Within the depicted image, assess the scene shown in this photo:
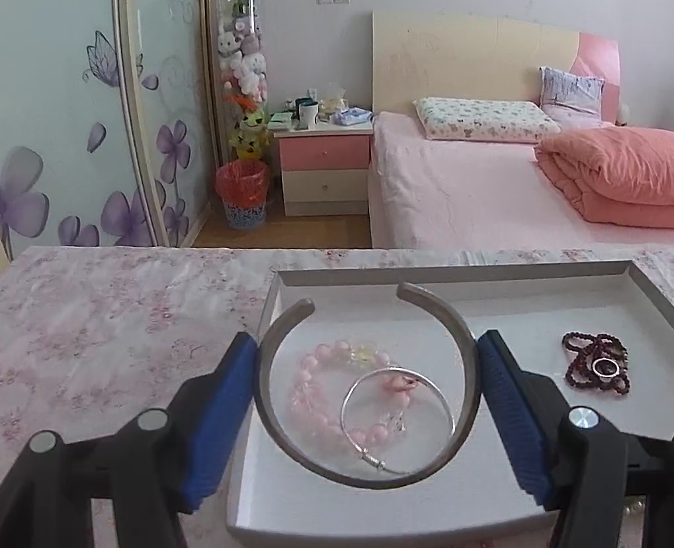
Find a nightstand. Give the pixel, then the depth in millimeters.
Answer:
(325,165), 1890 millimeters

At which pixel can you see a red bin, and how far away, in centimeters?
(242,194), 185.9 centimeters

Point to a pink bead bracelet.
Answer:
(311, 390)

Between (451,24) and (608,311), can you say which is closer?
(608,311)

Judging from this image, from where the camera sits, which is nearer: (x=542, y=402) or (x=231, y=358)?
(x=542, y=402)

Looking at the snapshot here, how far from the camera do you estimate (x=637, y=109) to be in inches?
75.76

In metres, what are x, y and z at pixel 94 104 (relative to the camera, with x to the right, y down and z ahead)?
(-0.786, -0.511, 1.043)

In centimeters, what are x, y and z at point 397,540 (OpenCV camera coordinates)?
(2.4, 11.9, 15.1)

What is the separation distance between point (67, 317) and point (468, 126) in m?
1.656

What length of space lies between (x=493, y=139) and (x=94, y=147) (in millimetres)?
1571

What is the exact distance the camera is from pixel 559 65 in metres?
1.772

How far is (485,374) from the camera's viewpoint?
10.5cm

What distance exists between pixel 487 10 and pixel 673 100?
1.510 m

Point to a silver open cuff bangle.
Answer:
(470,370)

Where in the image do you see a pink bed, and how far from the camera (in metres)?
[503, 198], 1.194 metres

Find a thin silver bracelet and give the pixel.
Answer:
(437, 403)

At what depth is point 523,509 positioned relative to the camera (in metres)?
0.177

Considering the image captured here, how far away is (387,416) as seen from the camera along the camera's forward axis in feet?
0.774

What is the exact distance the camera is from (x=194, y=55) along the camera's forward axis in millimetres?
1718

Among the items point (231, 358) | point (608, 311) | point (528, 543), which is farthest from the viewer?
point (608, 311)

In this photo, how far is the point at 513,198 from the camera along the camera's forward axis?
1192 millimetres

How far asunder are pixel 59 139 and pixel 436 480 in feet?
3.902

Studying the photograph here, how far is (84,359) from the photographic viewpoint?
0.922 feet
